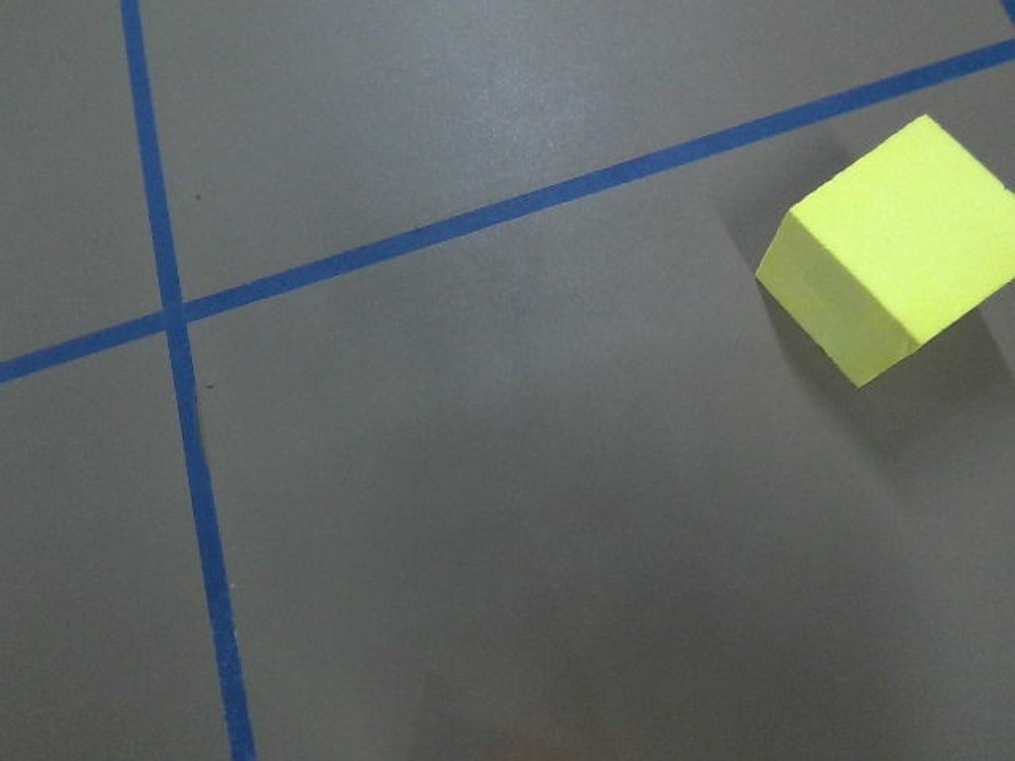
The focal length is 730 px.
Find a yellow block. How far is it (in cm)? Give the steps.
Position in the image: (900, 244)
Opposite edges: (839, 173), (949, 324)
Apparent size = sqrt((949 - 839)^2 + (324 - 173)^2) = 187 px
Actual size ≈ 6.2 cm
Depth = focal length * actual size / apparent size = 730 * 6.2 / 187 = 24.2 cm
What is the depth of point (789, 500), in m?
0.282
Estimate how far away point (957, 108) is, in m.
0.312
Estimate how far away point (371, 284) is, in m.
0.326
